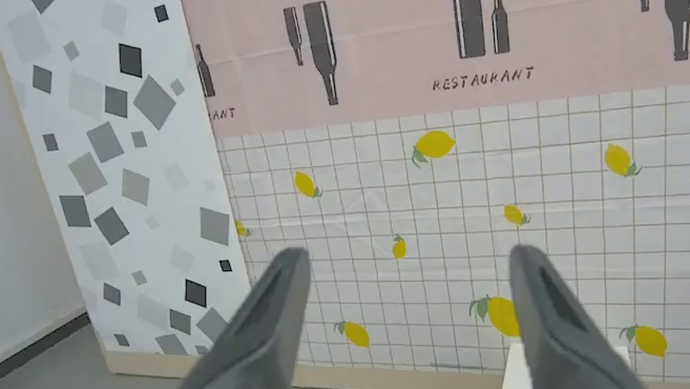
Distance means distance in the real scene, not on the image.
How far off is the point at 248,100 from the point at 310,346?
561 mm

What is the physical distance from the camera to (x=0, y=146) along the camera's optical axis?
1.606m

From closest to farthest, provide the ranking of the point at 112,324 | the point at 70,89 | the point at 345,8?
the point at 345,8, the point at 70,89, the point at 112,324

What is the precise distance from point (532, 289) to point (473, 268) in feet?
3.011

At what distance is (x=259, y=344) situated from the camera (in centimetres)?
8.3

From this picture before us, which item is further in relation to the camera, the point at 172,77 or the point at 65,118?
the point at 65,118

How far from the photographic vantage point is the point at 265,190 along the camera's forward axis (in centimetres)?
109.5

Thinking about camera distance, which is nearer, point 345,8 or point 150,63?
point 345,8

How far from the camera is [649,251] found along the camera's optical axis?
33.31 inches

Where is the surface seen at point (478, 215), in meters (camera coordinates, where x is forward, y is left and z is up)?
(0.942, -0.249, -0.037)

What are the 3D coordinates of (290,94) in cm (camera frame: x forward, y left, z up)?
(100.8, 10.3, 19.2)

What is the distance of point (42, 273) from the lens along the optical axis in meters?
1.714

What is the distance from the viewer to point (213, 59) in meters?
1.044

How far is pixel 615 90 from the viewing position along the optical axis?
800 millimetres

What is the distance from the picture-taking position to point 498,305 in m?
0.978

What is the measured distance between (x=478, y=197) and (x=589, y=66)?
0.286 meters

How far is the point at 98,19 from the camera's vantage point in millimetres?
1110

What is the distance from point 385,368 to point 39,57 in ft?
3.388

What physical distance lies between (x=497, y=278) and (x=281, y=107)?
0.532m

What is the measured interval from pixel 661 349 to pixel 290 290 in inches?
40.22

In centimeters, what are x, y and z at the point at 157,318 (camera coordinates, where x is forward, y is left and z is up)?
(132.8, 47.7, -31.5)

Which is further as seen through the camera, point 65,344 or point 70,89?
point 65,344

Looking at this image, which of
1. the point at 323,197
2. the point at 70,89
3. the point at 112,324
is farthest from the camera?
the point at 112,324
